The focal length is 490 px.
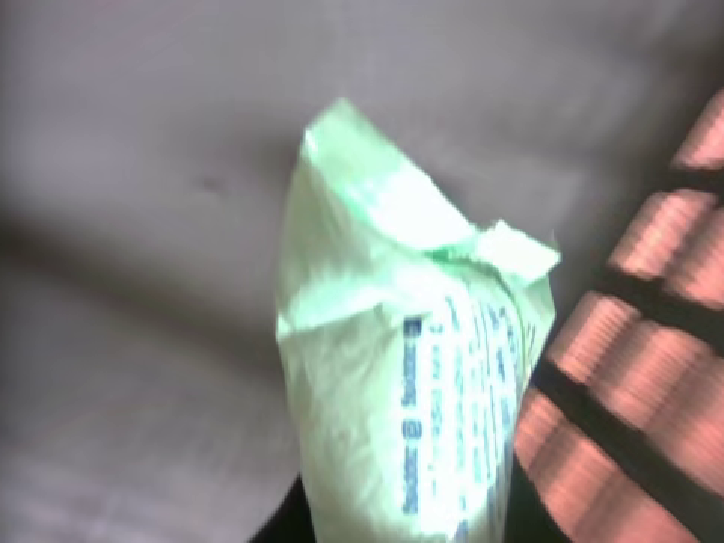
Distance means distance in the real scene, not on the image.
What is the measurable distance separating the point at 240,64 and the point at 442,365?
0.387 feet

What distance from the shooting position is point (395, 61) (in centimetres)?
15.3

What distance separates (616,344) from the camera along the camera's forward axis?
14.0 centimetres

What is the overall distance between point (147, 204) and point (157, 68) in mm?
40

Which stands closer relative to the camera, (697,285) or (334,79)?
(697,285)

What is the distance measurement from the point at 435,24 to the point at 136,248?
0.116 m

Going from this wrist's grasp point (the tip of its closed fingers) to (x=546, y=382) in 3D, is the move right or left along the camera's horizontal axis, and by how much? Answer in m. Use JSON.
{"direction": "right", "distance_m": 0.054}

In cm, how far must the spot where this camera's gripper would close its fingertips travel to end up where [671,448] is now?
7.0

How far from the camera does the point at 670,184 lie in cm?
15.1

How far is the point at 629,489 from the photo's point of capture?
0.115m

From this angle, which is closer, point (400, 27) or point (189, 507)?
point (400, 27)

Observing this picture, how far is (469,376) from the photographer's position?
2.89 inches

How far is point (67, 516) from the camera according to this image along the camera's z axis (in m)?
0.177

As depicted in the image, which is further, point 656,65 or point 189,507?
point 189,507

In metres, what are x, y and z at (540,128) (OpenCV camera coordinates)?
(0.061, -0.048, 0.162)

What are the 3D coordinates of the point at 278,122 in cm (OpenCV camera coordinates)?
(-2.6, -4.6, 15.4)

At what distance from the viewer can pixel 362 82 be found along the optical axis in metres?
0.153

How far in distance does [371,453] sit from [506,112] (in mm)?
128

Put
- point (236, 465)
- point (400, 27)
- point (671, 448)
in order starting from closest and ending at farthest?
point (671, 448), point (400, 27), point (236, 465)

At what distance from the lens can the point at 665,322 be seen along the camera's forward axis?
0.129 m

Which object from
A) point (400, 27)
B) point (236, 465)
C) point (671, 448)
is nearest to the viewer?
point (671, 448)

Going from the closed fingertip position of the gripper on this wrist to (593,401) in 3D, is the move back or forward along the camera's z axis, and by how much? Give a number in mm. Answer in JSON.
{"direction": "forward", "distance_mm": 42}

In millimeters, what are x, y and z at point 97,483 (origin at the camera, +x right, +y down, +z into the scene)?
(-91, 73, 175)

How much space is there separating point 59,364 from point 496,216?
6.00 inches

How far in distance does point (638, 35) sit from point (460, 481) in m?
0.160

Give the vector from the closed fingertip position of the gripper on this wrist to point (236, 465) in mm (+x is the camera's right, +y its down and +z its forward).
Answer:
(-51, 36, 84)

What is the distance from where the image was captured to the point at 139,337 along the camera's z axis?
165 millimetres
